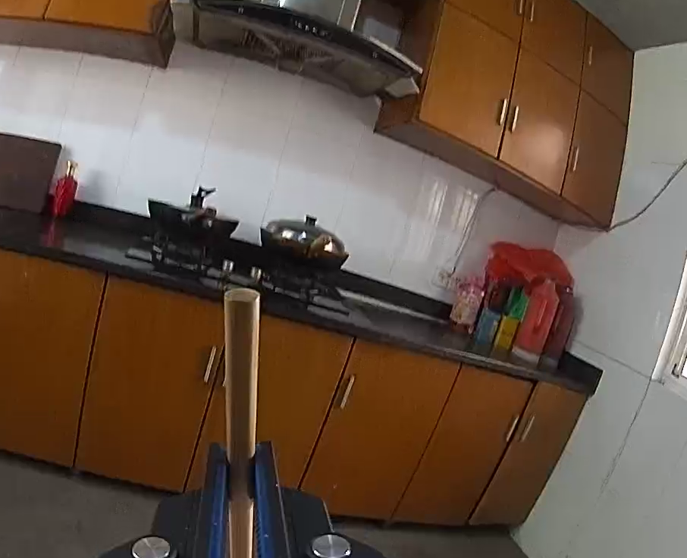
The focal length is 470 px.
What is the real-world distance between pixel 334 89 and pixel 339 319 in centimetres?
99.4

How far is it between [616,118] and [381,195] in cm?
124.1

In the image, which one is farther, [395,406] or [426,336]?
[426,336]

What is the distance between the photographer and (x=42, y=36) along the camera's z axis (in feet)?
4.205

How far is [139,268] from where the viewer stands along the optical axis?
3.889 ft

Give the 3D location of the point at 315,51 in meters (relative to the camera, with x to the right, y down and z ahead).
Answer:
(-0.059, -0.784, 1.485)

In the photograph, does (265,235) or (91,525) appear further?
(265,235)

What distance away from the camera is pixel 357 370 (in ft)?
4.695

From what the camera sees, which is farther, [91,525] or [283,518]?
[91,525]

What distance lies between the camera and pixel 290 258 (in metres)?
1.533

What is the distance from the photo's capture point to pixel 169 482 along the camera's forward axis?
4.342ft

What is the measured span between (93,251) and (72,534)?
0.833 metres

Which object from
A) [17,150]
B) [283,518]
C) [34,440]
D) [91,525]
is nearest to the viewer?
[283,518]

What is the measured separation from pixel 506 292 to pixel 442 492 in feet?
3.030

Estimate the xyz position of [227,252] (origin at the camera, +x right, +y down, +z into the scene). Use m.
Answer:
(-0.390, -0.092, 1.551)

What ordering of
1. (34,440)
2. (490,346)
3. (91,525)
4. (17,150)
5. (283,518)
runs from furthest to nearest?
(490,346) → (17,150) → (34,440) → (91,525) → (283,518)

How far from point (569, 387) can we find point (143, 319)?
5.300ft

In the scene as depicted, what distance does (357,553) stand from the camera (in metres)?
0.073

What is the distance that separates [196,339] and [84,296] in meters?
0.342

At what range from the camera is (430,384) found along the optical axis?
152.1cm

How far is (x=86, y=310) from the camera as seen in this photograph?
3.770ft

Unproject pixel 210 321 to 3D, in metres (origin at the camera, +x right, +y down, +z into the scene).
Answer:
(-0.369, 0.115, 1.265)

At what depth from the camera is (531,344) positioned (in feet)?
6.127
